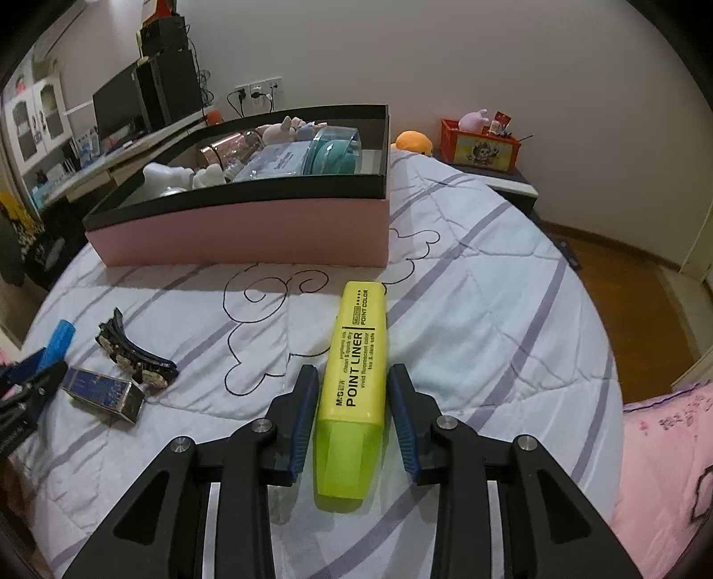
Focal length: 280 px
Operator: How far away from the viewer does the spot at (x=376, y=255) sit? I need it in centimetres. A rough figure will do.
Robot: I'd estimate 16 centimetres.
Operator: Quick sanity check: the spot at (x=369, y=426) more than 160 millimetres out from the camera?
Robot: Nope
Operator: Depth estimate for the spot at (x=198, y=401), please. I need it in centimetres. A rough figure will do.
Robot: Roughly 11 centimetres from the viewpoint.
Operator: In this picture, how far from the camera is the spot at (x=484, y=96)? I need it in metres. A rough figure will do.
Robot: Close to 0.86 metres.
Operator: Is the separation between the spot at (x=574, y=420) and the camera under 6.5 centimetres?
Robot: Nope
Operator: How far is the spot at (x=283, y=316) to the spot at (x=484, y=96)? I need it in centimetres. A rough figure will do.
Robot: Just about 134 centimetres.
